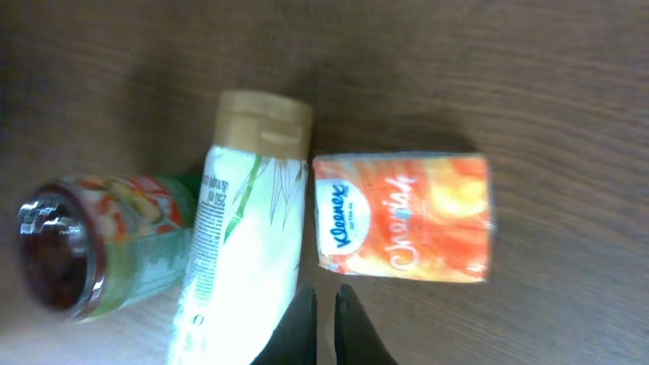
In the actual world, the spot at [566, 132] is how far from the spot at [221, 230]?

~154 mm.

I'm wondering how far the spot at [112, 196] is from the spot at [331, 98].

~113 mm.

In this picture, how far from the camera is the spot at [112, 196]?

~140 mm.

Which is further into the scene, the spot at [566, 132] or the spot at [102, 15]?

The spot at [102, 15].

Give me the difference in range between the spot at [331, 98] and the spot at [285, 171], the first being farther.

~26 mm.

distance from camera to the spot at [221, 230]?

~147 mm.

